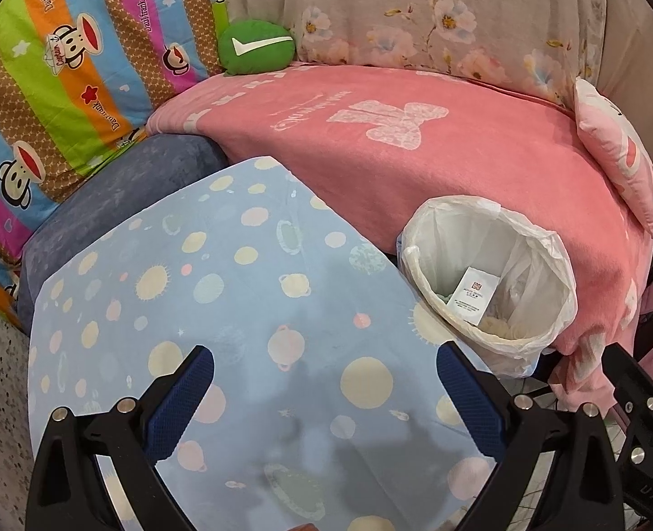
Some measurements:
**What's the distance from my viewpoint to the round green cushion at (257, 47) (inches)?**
36.4 in

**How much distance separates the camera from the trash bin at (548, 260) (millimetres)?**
317 mm

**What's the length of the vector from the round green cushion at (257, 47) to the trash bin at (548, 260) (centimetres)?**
130.0 cm

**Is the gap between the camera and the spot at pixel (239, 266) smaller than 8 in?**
No

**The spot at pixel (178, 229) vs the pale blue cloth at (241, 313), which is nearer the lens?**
The pale blue cloth at (241, 313)

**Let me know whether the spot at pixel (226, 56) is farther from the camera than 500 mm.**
Yes

